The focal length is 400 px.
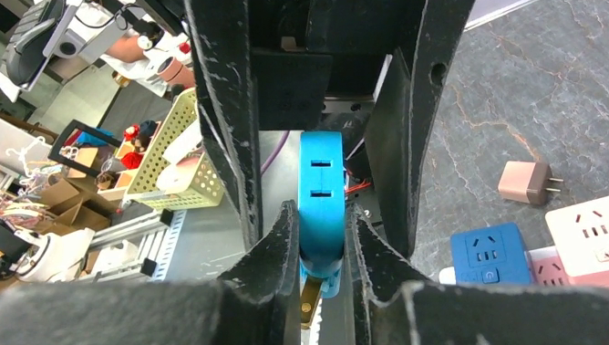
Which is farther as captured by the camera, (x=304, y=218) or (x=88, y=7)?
(x=88, y=7)

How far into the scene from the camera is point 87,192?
262.6 cm

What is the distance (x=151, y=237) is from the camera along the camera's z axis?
835 millimetres

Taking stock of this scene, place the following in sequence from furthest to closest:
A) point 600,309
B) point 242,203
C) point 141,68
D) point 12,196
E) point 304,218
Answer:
point 12,196 → point 141,68 → point 242,203 → point 304,218 → point 600,309

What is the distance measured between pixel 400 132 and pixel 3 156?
342.0 centimetres

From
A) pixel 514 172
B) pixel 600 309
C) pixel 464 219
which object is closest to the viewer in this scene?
pixel 600 309

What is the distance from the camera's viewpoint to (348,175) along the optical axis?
585 millimetres

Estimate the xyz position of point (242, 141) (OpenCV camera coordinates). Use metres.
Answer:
(-0.022, -0.011, 0.146)

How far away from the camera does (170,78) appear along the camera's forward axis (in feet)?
3.274

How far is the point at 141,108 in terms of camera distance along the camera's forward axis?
12.513 feet

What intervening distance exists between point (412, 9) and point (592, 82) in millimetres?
431

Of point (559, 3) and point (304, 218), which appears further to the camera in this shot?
point (559, 3)

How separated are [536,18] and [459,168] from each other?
0.271 m

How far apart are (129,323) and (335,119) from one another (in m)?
0.190

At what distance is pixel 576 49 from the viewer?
48.6 centimetres

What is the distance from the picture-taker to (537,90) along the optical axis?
48.9cm

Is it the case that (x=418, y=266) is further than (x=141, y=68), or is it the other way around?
(x=141, y=68)

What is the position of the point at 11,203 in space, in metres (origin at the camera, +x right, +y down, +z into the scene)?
(-2.028, 0.210, 2.854)

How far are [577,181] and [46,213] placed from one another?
10.201 ft

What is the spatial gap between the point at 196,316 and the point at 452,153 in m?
0.524

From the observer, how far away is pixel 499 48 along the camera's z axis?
56.7cm

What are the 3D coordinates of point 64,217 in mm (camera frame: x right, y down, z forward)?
(-1594, 299, 2721)

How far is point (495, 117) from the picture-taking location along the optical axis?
50.5cm
